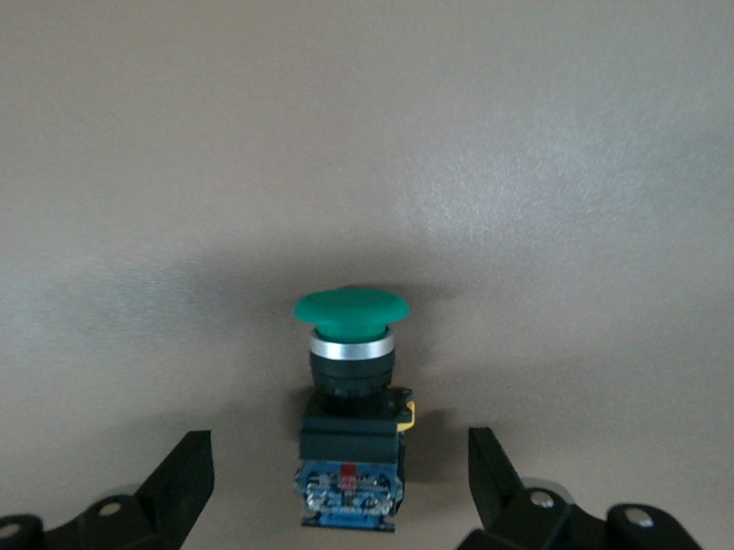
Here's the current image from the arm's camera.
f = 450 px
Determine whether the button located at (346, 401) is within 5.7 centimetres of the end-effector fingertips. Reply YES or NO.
YES
